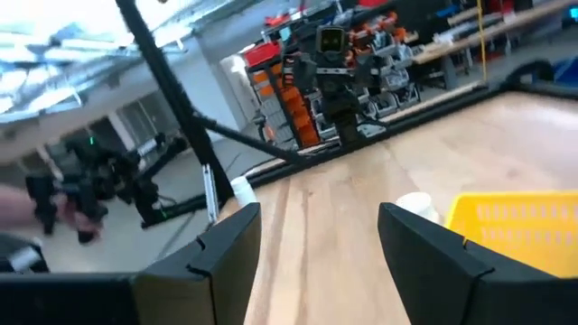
Question: I want to know how far the surface at <152, 92> is from the camera. In centimeters, please. Roughly is fine.
Answer: 471 centimeters.

Question: How much distance separates the camera from the surface at <101, 80>? In centimeters, please. Roughly is fine.
Answer: 451 centimeters.

Question: Measure the straight-line distance from the surface at <377, 283> to the surface at <364, 218>. In centimeters, please. Roughly is fine.
Answer: 13 centimeters.

Question: As seen in the photo, which lies farther from the camera: the surface at <377, 283> or the surface at <234, 288>?
Answer: The surface at <377, 283>.

Question: How far are the surface at <152, 92> and the surface at <544, 219> from each other? In centimeters, please. Roughly is fine.
Answer: 523 centimeters.

Question: What depth would a depth sensor at the camera report for the surface at <364, 218>? In centimeters, please. Roughly is fine.
Answer: 44 centimeters.

Question: Is the distance from the camera to the surface at <43, 133> smaller than the distance from the camera to the surface at <544, 219>? Yes or no?
Answer: No.

